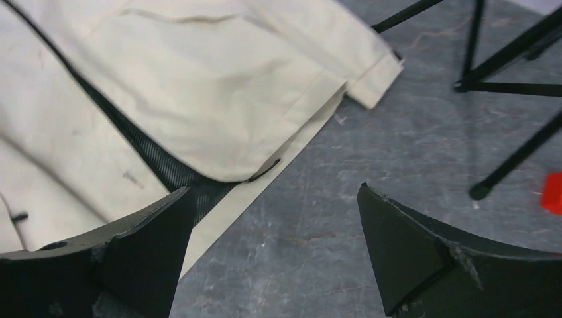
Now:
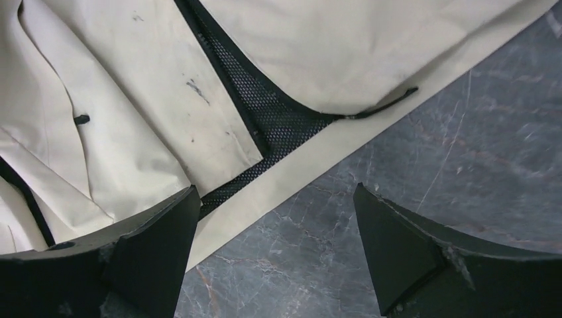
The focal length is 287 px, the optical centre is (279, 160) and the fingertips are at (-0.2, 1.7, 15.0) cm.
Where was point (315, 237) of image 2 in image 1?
[235, 268]
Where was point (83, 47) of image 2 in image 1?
[22, 158]
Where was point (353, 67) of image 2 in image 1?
[241, 151]
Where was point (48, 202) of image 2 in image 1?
out of view
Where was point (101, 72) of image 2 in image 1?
[41, 176]
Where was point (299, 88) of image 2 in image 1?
[209, 168]
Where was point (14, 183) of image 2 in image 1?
out of view
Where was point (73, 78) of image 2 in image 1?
[12, 184]
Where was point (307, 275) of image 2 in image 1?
[235, 299]
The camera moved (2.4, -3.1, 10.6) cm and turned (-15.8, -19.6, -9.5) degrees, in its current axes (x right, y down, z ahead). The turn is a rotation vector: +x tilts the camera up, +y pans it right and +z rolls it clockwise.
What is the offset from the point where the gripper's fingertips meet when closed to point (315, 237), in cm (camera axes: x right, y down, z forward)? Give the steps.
Match in image 1: (235, 268)
Lens distortion: small
Corrected for the turn = (235, 268) rotated by (15.8, 19.6, 9.5) degrees = (324, 184)
Disparity in y = 184 - 237 = -53 px
Pixels from centre = 184 - 160 = 24 px
Depth = (focal length * move down - pixels from centre * move ahead) / disparity = (287 * (-3.1) - 24 * 10.6) / (-53) = (-889.7 - 254.4) / (-53) = -1144.1 / (-53) = 21.6 cm
Right of the camera = (x - centre x) * depth / focal length = (315 - 279) * 21.6 / 287 = 2.7 cm
Down from the camera = (y - centre y) * depth / focal length = (237 - 160) * 21.6 / 287 = 5.8 cm
From the fingertips = (right, down, depth) - fingertips = (2.7, 5.8, 21.6) - (-0.2, 1.7, 15.0) = (2.9, 4.1, 6.6) cm
Between the fingers? no
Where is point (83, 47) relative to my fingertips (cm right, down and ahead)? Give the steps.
Match in image 1: (22, 158)
Lens distortion: small
Corrected for the turn = (22, 158) rotated by (15.8, 19.6, 9.5) degrees = (162, 55)
Disparity in x = 162 - 83 = 79 px
Pixels from centre = 162 - 279 = -117 px
Depth = (focal length * move right - pixels from centre * move ahead) / disparity = (287 * 2.4 - (-117) * 10.6) / 79 = (688.8 - (-1240.2)) / 79 = 1929 / 79 = 24.4 cm
Right of the camera: about -16.9 cm
Down from the camera: about -9.7 cm
From the fingertips = (right, down, depth) - fingertips = (-16.9, -9.7, 24.4) - (-0.2, 1.7, 15.0) = (-16.7, -11.4, 9.4) cm
Between the fingers? no
